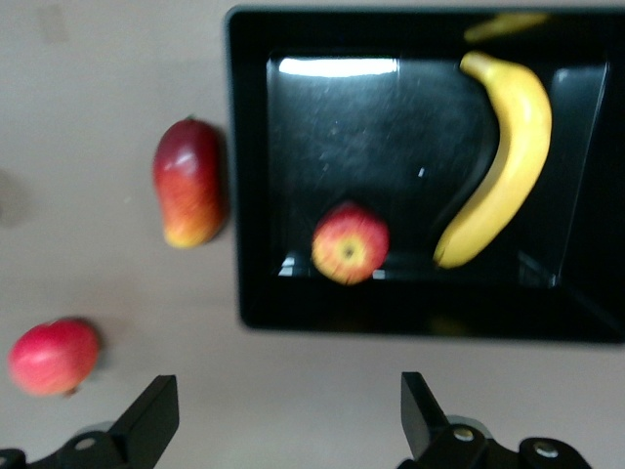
Prompt: Sliding a ruler held flat across the picture from its top edge downward, which of the banana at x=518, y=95 or the apple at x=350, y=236 does the ruler reach first?
Response: The banana.

Prompt: To move the banana closer to the middle of the picture, which way would it have to go, left or right?
Response: Left.

Prompt: If a vertical line swept across the image from right to left, which would it hit last: the banana or the apple?
Response: The apple.

Prompt: If this image were a map with north pointing up, which of the apple or the banana would lie further north?
Response: The banana.

